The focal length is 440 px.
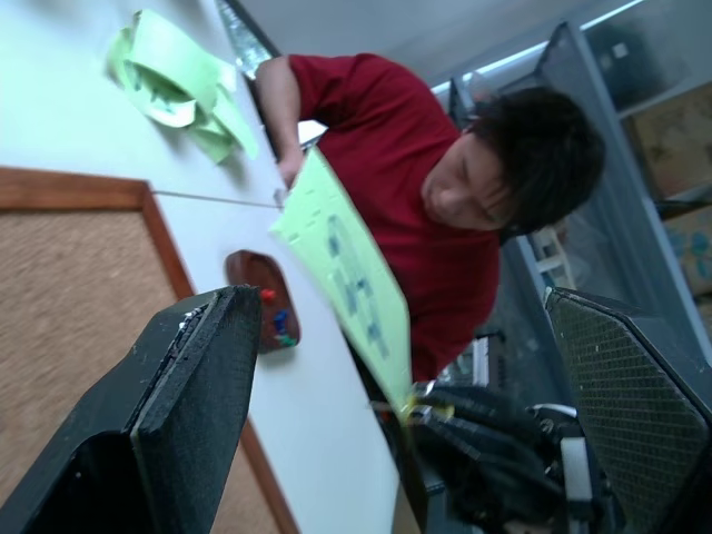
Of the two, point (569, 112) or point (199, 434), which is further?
point (569, 112)

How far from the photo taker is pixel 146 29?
1.053 ft

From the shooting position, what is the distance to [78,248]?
0.196m

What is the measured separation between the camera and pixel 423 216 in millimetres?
874

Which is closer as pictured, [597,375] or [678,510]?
[678,510]

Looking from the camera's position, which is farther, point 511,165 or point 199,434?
point 511,165

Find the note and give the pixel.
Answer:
(345, 274)

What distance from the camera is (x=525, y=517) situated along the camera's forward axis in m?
0.165

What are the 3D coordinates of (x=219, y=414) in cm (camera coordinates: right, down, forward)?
(-2.4, 2.5, 7.6)

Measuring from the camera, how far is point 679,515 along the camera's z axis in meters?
0.062

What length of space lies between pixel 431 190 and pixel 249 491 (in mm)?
685

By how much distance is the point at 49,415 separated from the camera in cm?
15.4

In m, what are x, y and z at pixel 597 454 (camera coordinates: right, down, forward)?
(0.048, 0.037, 0.086)

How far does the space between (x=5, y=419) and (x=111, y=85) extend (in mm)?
231

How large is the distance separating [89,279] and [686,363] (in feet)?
0.702

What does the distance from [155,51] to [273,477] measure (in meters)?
0.311

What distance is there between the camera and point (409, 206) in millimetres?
876

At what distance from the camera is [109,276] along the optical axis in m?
0.208
